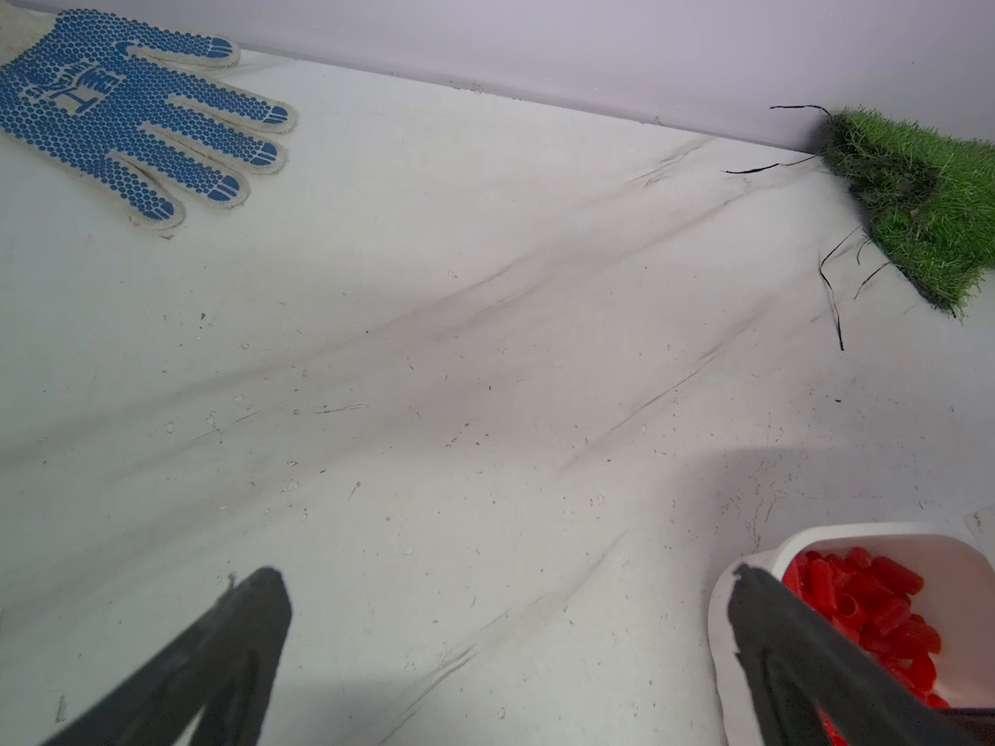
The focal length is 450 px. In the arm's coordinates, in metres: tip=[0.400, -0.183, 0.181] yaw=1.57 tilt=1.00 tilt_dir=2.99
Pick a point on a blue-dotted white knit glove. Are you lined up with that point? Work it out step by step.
Blue-dotted white knit glove: pixel (70, 81)
Where the gripper would land if it went straight down: (445, 602)
Offset right in the picture ~ -0.273 m
Offset up in the picture ~ 0.287 m
Picture right, in the arm's axes = (cos(yaw), sin(yaw)) = (cos(1.57), sin(1.57)) = (0.001, 1.000)
Picture up, in the arm's axes = (-sin(yaw), cos(yaw)) = (-1.000, 0.001)
Move = offset right * picture right + offset up * picture up = -0.273 * (0.001, 1.000) + 0.287 * (-1.000, 0.001) = (-0.287, -0.273) m
Goal = tip + move = (0.400, -0.183) + (-0.287, -0.273) = (0.113, -0.456) m
Length of the move = sqrt((-0.287)**2 + (-0.273)**2) = 0.396 m
Lined up (within 0.02 m)? 0.396 >= 0.02, so no
